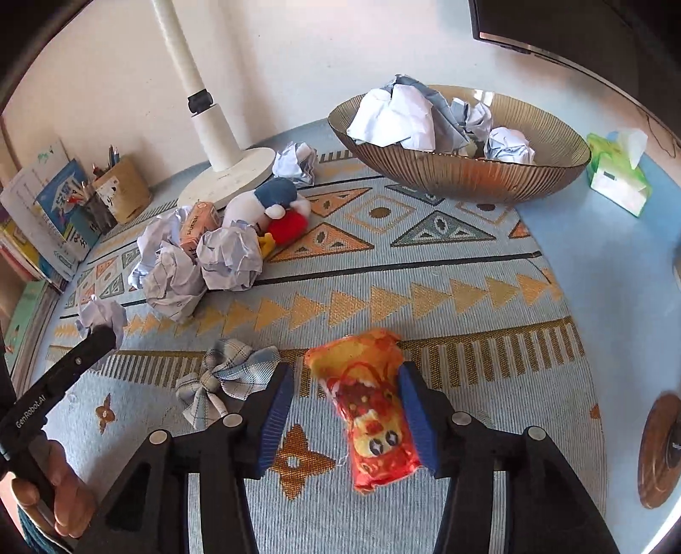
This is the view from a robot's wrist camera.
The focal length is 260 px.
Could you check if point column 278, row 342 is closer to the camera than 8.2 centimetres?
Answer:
no
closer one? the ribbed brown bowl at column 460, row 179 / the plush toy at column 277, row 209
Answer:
Weighing the ribbed brown bowl at column 460, row 179 against the plush toy at column 277, row 209 for camera distance, the nearer is the ribbed brown bowl.
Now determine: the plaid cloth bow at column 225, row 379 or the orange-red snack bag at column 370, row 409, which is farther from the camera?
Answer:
Of the plaid cloth bow at column 225, row 379 and the orange-red snack bag at column 370, row 409, the one with the larger depth is the plaid cloth bow.
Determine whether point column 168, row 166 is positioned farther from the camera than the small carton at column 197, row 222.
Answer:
yes
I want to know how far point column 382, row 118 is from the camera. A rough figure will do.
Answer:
From the viewpoint of this photo, point column 382, row 118 is 12 centimetres away.
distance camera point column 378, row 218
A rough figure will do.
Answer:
From where the picture was taken, point column 378, row 218 is about 21 centimetres away.
